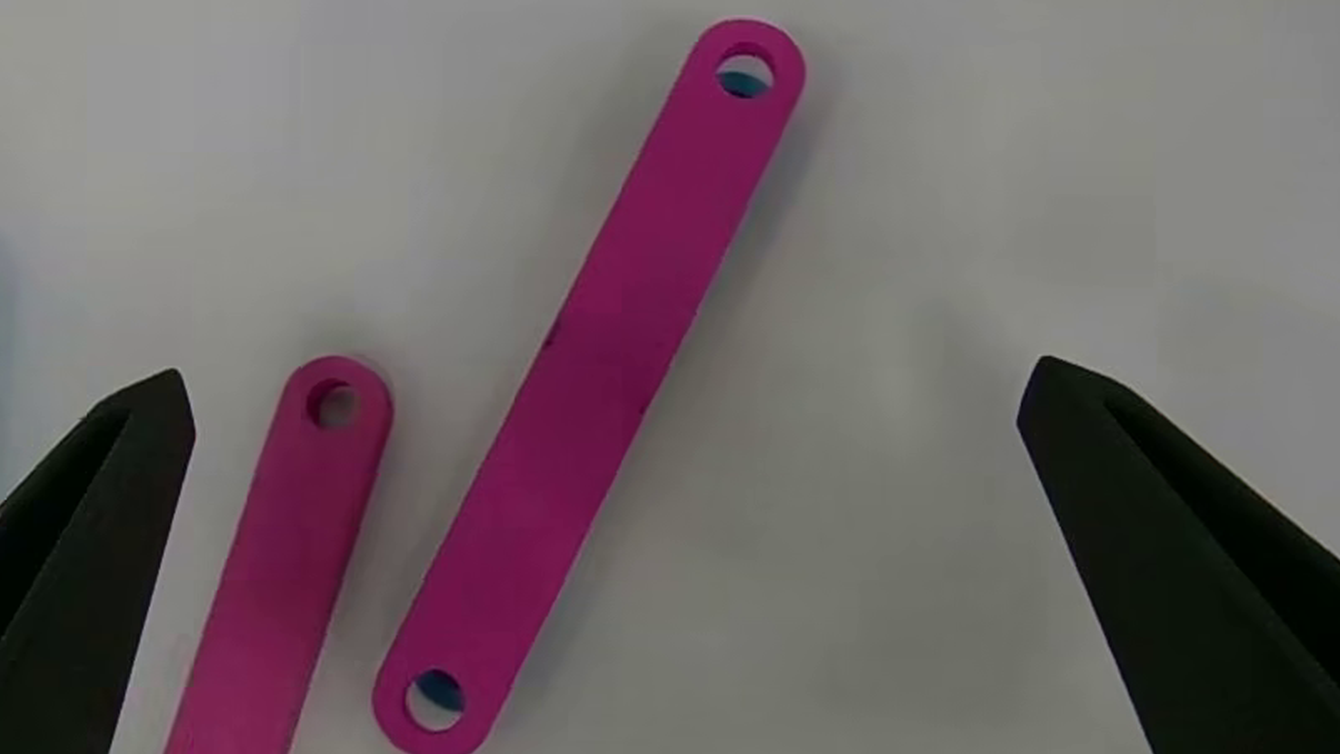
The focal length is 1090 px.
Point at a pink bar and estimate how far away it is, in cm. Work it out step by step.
Location: (243, 697)
Edges: (188, 679), (300, 715)
Size in pixels = sqrt((300 - 188)^2 + (715 - 679)^2) = 118 px
Actual size ≈ 1.9 cm
Depth = focal length * actual size / size in pixels = 1090 * 1.9 / 118 = 17.6 cm
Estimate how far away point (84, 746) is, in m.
0.097
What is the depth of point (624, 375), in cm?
17.1
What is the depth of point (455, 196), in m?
0.192
